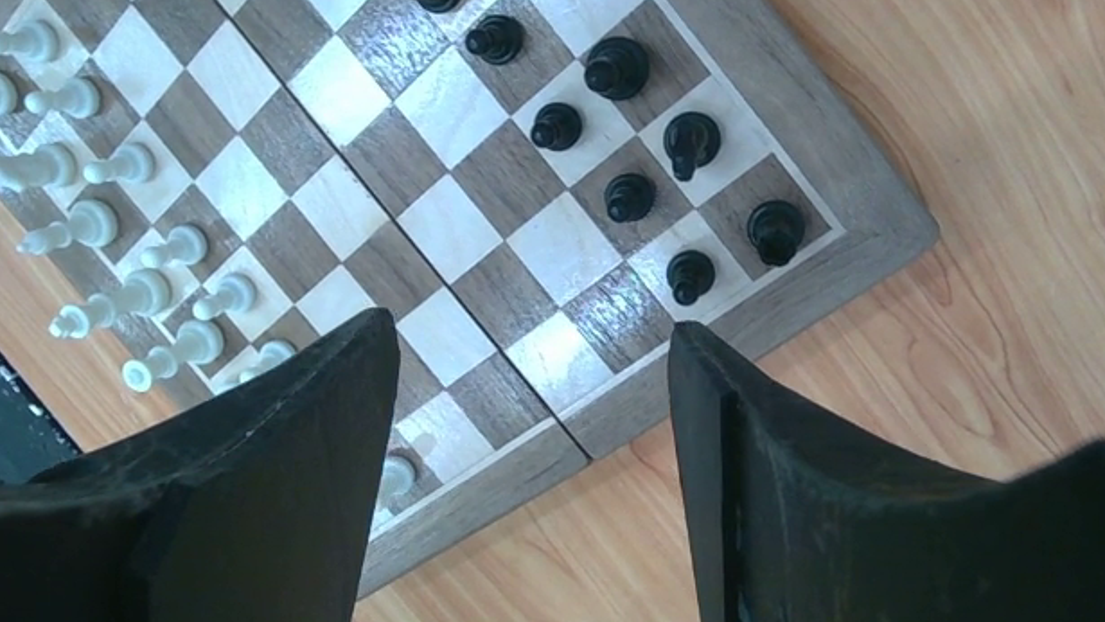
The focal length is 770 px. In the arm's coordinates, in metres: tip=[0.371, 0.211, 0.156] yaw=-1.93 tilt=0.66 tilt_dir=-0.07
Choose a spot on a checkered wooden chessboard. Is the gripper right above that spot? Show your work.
Checkered wooden chessboard: at (347, 88)
Where the gripper would land: (611, 221)
Gap right in the image ≈ -0.097 m
Gap up in the image ≈ 0.038 m
Image right, in the arm's axes = (cos(yaw), sin(yaw)) = (cos(-1.93), sin(-1.93)) = (-0.352, -0.936)
Image up, in the arm's axes = (-sin(yaw), cos(yaw)) = (0.936, -0.352)
Move = gap right * image right + gap up * image up = -0.097 * (-0.352, -0.936) + 0.038 * (0.936, -0.352) = (0.070, 0.077) m
New position = tip + move = (0.371, 0.211) + (0.070, 0.077) = (0.441, 0.288) m
Distance to move = sqrt(0.070^2 + 0.077^2) = 0.104 m
Lined up (within 0.02 m)? 0.104 >= 0.02, so no
